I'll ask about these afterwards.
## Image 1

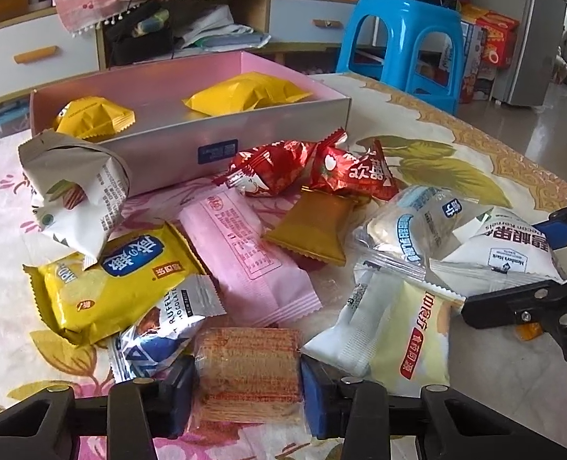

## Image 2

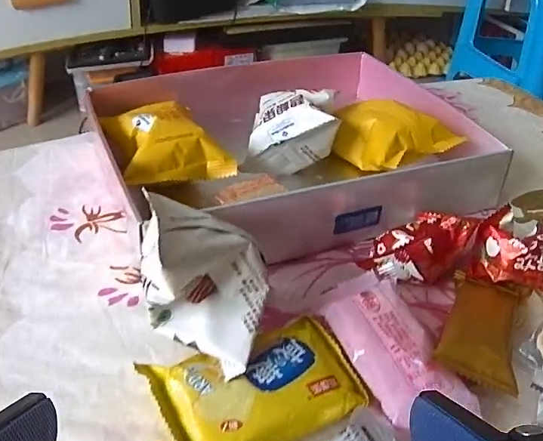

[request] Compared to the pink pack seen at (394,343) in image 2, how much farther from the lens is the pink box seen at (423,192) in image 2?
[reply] roughly 0.095 m
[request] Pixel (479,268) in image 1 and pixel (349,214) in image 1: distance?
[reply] roughly 0.091 m
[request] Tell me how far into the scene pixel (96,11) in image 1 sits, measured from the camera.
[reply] roughly 0.860 m
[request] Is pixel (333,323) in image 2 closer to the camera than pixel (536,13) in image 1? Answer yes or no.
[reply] yes
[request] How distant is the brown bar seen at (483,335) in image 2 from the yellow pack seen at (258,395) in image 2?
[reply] roughly 0.111 m
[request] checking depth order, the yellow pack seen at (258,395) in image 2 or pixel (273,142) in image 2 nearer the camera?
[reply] the yellow pack seen at (258,395) in image 2
